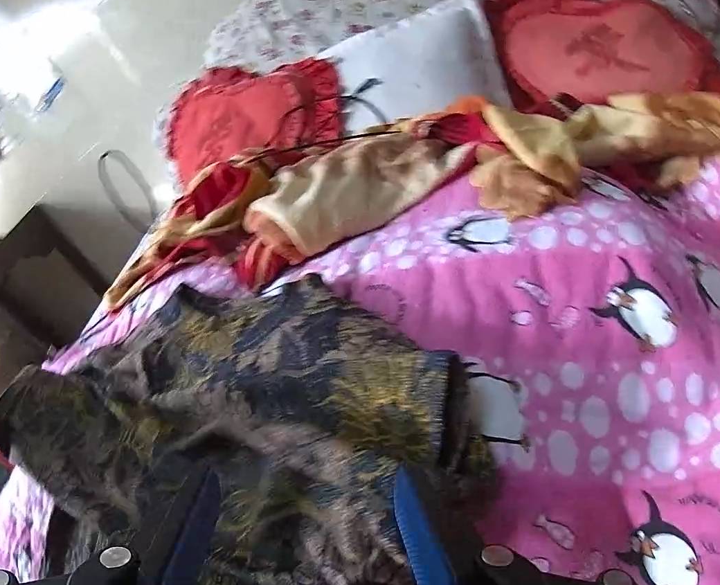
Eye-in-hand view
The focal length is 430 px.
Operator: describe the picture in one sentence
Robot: A gripper with dark and blue fingers is over a dark patterned shirt on a bed with pink penguin bedding, with a bunched yellow and red cloth and red and white pillows behind it.
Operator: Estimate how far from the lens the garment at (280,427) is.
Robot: 9.6 inches.
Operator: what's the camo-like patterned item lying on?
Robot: It's lying on the pink penguin-print bedding.
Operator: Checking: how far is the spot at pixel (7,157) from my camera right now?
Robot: 51.4 inches.
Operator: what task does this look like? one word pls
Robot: Folding
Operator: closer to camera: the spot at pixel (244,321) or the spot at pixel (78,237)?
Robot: The spot at pixel (244,321).
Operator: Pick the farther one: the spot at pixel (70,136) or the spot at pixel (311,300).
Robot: The spot at pixel (70,136).
